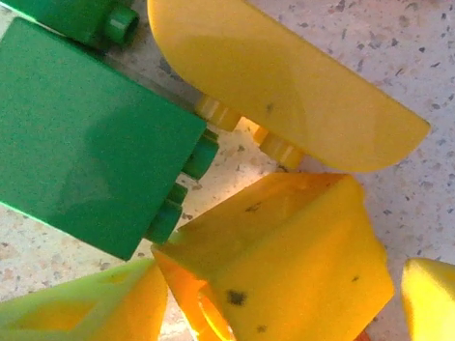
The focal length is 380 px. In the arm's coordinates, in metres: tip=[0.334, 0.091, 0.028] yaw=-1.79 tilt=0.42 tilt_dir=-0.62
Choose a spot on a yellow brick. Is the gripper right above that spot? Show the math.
Yellow brick: at (277, 275)
Going straight down, the gripper lands at: (283, 277)
Offset right in the image ≈ -0.004 m
Offset up in the image ≈ 0.010 m
Image right, in the arm's axes = (cos(yaw), sin(yaw)) = (cos(-1.79), sin(-1.79)) = (-0.217, -0.976)
Image up, in the arm's axes = (-sin(yaw), cos(yaw)) = (0.976, -0.217)
Move = offset right * image right + offset up * image up = -0.004 * (-0.217, -0.976) + 0.010 * (0.976, -0.217) = (0.011, 0.002) m
Goal = tip + move = (0.334, 0.091) + (0.011, 0.002) = (0.345, 0.093) m
Length of the move = sqrt(0.011^2 + 0.002^2) = 0.011 m
Lined up (within 0.02 m)? 0.011 < 0.02, so yes
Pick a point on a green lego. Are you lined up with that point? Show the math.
Green lego: at (75, 145)
Going straight down, the gripper lands at: (283, 277)
Offset right in the image ≈ -0.041 m
Offset up in the image ≈ 0.035 m
Image right, in the arm's axes = (cos(yaw), sin(yaw)) = (cos(-1.79), sin(-1.79)) = (-0.217, -0.976)
Image up, in the arm's axes = (-sin(yaw), cos(yaw)) = (0.976, -0.217)
Move = offset right * image right + offset up * image up = -0.041 * (-0.217, -0.976) + 0.035 * (0.976, -0.217) = (0.043, 0.032) m
Goal = tip + move = (0.334, 0.091) + (0.043, 0.032) = (0.377, 0.123) m
Length of the move = sqrt(0.043^2 + 0.032^2) = 0.054 m
Lined up (within 0.02 m)? 0.054 >= 0.02, so no
